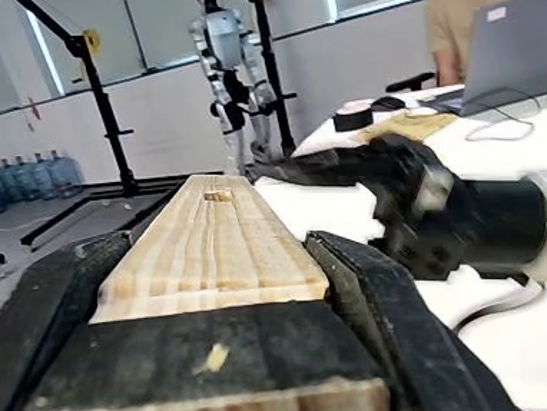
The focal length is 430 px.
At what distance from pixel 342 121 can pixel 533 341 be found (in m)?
0.749

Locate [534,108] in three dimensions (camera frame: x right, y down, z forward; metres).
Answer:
(0.558, -0.210, 1.002)

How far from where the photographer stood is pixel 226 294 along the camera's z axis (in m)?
0.076

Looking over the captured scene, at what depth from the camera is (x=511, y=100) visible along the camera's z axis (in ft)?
3.470

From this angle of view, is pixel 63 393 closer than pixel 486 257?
Yes

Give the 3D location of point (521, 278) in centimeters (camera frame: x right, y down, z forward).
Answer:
(14.0, 4.2, 26.4)

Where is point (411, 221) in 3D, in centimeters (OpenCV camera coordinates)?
(7.0, 0.8, 23.1)

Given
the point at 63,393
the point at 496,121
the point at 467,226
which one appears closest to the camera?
the point at 63,393

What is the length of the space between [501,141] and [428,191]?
0.733 m

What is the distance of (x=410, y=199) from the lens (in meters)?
0.236

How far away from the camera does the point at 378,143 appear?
273 mm

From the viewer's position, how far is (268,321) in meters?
0.064

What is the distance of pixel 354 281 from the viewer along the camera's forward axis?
7.3 centimetres

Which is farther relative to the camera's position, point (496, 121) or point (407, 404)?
point (496, 121)

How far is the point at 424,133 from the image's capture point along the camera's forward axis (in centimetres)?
98.9

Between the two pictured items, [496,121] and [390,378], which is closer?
[390,378]

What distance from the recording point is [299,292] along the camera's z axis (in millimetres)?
79

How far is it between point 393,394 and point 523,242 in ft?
0.664

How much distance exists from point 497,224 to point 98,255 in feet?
0.683

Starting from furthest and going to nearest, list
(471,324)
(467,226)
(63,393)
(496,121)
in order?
(496,121), (471,324), (467,226), (63,393)

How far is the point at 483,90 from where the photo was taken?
3.401ft

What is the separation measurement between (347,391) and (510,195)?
0.212 metres

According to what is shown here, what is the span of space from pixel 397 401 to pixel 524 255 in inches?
8.14
